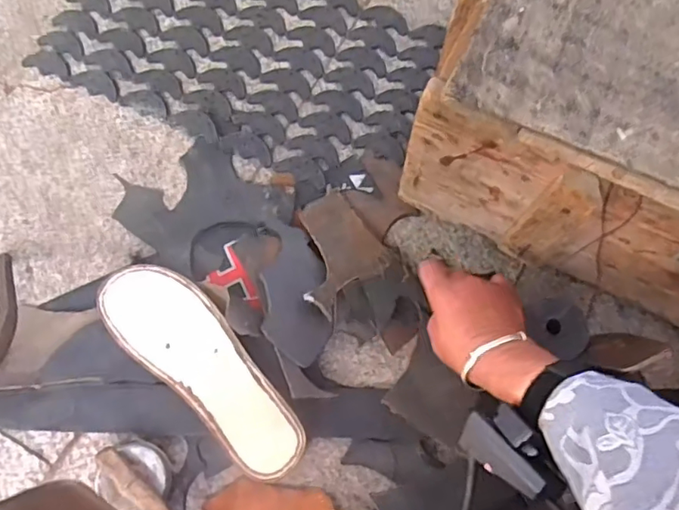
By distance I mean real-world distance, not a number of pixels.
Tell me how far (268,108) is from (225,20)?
4.90 inches

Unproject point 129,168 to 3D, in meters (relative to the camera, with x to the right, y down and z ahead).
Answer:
(-0.223, -0.092, 0.599)

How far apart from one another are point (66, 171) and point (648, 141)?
540 mm

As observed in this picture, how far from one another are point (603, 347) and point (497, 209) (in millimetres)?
145

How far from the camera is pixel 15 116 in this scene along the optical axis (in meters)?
0.615

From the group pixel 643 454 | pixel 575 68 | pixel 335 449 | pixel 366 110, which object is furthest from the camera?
pixel 366 110

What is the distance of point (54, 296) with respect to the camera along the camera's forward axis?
0.552 m

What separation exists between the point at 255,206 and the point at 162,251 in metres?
0.103

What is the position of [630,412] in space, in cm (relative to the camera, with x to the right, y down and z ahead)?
(15.9, 8.5, 30.8)

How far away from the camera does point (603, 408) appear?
318 mm

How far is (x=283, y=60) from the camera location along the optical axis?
2.089 ft

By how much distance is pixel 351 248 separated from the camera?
0.554 metres

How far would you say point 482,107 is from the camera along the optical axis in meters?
0.368

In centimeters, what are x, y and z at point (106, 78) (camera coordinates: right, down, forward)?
(-25.9, -19.6, 62.8)

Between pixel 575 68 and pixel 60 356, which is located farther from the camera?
pixel 60 356

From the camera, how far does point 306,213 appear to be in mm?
574

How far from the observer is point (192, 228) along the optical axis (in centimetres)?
57.5

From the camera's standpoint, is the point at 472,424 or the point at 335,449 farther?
the point at 335,449

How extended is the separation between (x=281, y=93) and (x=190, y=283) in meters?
0.235

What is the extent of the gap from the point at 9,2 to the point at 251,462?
23.69 inches

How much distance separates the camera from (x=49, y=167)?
0.595m

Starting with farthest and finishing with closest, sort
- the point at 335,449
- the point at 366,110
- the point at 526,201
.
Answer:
the point at 366,110 > the point at 335,449 > the point at 526,201

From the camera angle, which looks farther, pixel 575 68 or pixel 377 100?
pixel 377 100
